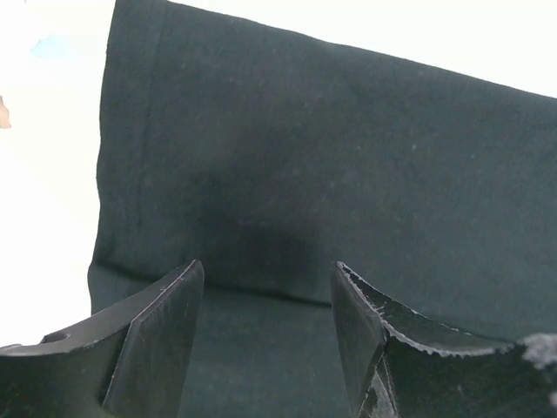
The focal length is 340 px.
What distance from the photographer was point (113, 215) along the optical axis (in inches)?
6.16

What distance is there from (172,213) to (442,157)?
13.8cm

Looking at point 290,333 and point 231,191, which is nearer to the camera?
point 231,191

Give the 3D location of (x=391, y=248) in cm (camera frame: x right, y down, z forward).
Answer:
(5.7, 2.0, 18.1)

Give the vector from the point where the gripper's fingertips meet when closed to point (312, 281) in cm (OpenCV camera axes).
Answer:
(2.3, 1.2, 3.0)

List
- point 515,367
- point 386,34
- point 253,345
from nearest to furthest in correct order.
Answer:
point 515,367 < point 386,34 < point 253,345

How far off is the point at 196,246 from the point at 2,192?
3.61 inches

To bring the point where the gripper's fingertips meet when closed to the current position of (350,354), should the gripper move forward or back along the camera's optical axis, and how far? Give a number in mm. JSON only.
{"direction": "back", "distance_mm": 39}

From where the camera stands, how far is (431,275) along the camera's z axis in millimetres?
188

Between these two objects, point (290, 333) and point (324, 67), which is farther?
point (290, 333)

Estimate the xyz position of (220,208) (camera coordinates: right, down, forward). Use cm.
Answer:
(-3.1, -0.2, 16.4)

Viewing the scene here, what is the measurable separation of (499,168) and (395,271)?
0.078m

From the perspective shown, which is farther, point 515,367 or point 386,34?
point 386,34

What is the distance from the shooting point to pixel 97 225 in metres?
0.156

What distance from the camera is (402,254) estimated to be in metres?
0.183

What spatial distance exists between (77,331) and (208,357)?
4.65 inches

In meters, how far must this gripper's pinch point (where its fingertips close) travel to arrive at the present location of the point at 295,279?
0.034

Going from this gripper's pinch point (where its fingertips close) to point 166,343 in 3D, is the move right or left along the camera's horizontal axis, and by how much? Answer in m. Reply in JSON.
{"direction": "left", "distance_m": 0.027}

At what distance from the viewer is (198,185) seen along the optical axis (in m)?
0.159

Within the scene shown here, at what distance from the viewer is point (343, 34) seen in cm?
15.6

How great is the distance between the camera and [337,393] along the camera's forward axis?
7.71 inches

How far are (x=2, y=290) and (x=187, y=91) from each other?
133 millimetres

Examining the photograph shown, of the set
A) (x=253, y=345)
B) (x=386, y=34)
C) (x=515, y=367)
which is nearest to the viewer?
(x=515, y=367)

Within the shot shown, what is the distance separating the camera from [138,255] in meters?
0.162

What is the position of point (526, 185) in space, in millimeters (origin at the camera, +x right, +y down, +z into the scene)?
(132, -15, 183)

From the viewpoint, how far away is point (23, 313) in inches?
6.64
